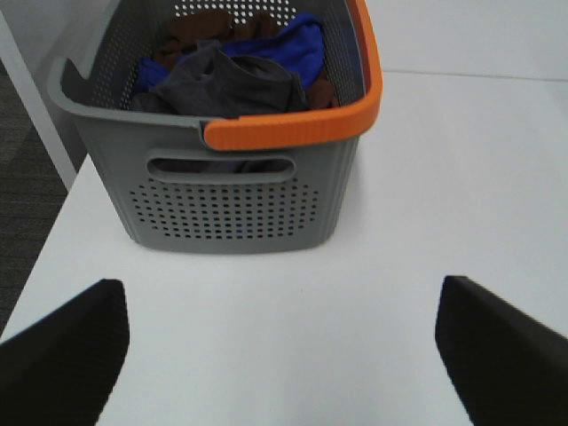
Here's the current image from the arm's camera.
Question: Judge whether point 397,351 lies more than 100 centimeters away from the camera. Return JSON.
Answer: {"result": false}

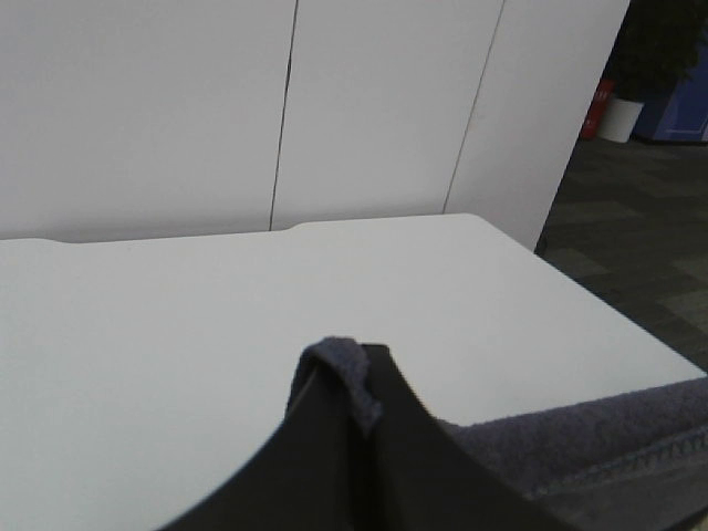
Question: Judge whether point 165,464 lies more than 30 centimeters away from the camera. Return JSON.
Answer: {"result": true}

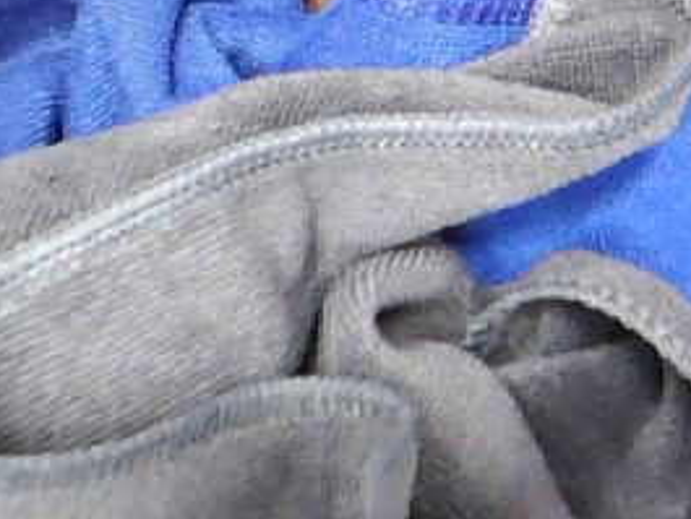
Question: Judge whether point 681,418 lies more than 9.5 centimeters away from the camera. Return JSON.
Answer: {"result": true}

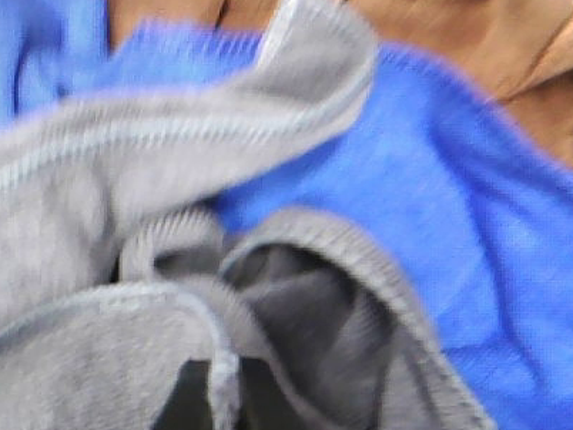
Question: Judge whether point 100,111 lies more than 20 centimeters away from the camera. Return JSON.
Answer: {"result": false}

